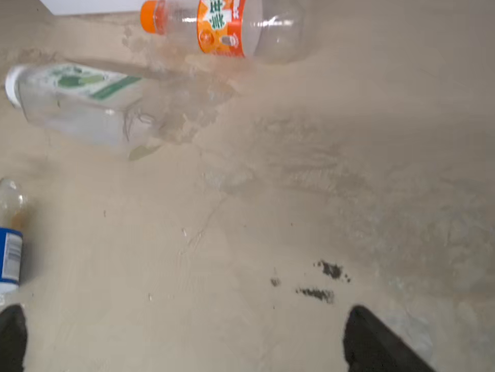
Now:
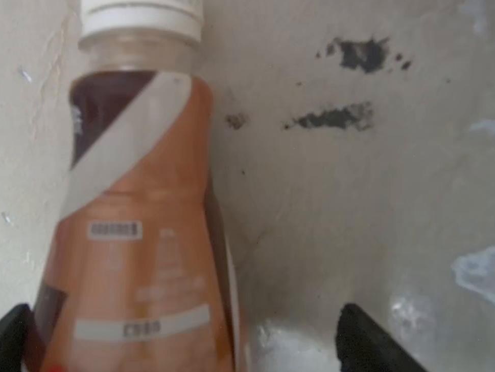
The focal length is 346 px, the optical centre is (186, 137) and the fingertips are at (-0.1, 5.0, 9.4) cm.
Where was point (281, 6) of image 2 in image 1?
[302, 240]
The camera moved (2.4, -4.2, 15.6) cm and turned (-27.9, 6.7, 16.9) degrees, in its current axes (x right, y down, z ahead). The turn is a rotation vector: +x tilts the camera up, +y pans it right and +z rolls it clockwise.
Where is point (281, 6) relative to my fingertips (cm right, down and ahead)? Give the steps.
Same point in image 1: (302, 240)
Lens distortion: small, but non-square pixels can throw off triangulation
Depth by eye ≈ 10.1 cm
Right of the camera ≈ 2.8 cm
Down from the camera ≈ -3.6 cm
From the fingertips = (right, down, depth) − fingertips = (2.8, -3.6, 10.1) − (-0.1, 5.0, 9.4) = (2.9, -8.6, 0.7) cm
Would the fingertips close on that exact spot? no
